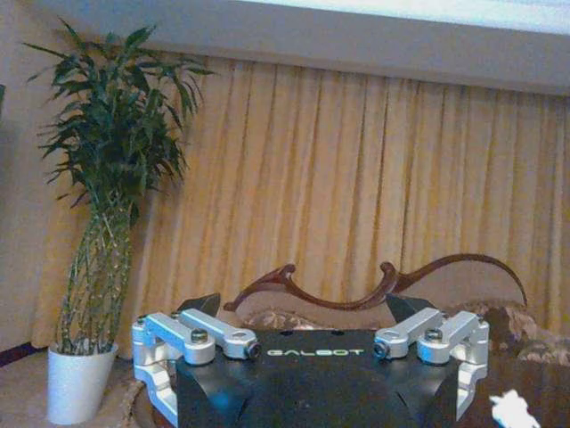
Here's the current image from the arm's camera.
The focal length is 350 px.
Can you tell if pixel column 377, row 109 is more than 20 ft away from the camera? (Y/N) N
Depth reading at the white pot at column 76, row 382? 5.7 ft
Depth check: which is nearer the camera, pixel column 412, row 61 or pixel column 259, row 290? pixel column 259, row 290
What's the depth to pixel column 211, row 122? 8.6 ft
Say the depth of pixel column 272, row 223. 8.4 ft
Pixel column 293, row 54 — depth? 7.9 ft
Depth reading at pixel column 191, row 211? 8.5 ft
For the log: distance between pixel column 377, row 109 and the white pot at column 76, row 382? 8.3 ft
